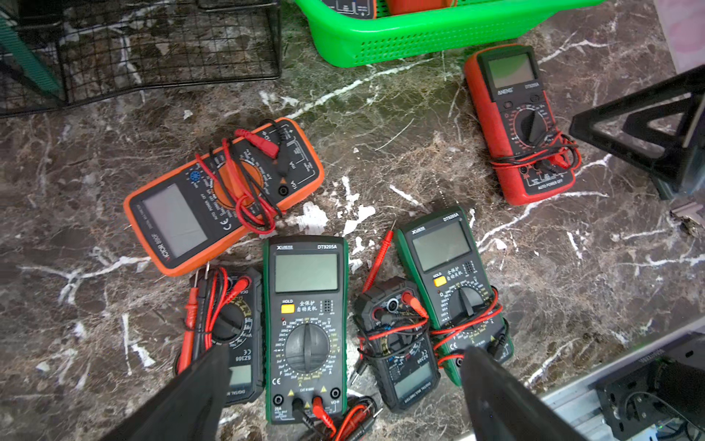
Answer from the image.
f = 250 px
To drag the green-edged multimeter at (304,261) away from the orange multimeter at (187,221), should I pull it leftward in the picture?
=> no
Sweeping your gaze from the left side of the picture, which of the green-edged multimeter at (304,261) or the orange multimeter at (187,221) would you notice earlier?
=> the orange multimeter
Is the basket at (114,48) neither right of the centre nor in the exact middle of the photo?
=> yes
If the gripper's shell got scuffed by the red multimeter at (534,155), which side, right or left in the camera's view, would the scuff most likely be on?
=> right
